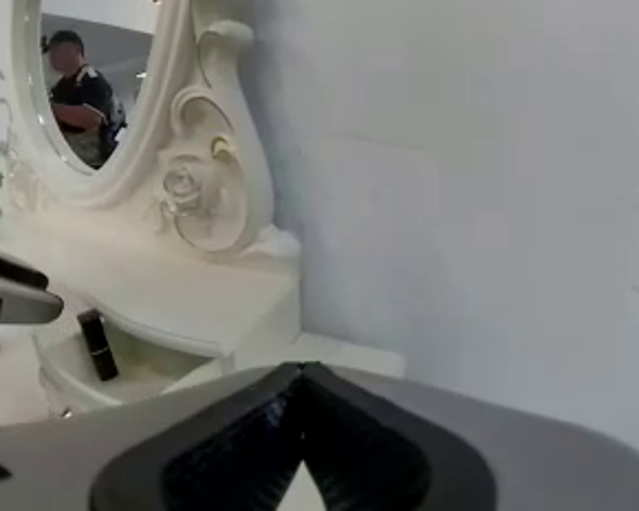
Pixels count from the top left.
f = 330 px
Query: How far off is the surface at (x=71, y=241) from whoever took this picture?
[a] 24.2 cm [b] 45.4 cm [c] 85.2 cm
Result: b
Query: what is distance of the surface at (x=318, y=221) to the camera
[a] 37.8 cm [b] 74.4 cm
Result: a
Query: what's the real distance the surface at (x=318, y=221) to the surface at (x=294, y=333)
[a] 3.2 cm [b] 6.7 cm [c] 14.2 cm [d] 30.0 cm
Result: c
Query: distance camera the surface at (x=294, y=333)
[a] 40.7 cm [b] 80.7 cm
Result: a
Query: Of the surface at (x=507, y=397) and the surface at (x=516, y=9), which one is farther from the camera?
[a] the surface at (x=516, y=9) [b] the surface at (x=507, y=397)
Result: b
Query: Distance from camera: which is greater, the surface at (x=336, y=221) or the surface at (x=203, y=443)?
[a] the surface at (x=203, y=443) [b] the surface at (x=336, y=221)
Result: b
